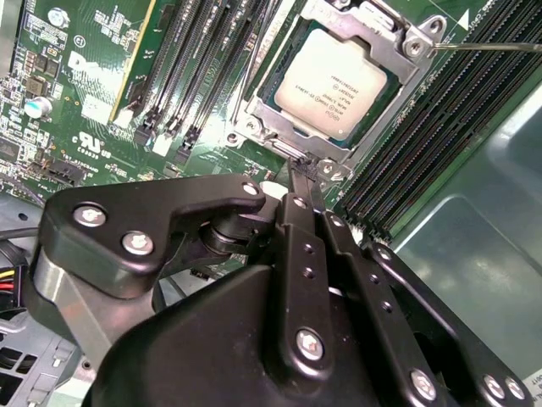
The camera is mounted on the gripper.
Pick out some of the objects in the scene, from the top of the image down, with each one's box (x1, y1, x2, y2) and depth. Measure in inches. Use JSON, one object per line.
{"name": "black RAM slot", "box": [340, 0, 542, 234], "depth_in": 6.5}
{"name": "green motherboard", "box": [0, 0, 542, 238], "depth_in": 6.5}
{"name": "black RAM slot", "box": [131, 0, 202, 115], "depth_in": 5.8}
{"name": "metal CPU socket bracket", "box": [235, 0, 446, 191], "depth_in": 6.0}

